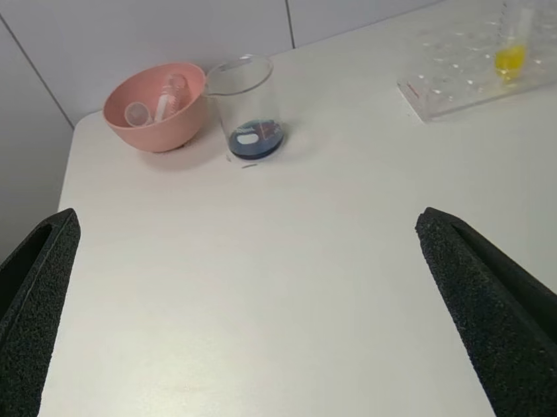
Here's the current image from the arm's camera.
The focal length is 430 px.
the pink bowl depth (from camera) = 54.2 cm
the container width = 7.4 cm
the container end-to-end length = 13.2 cm
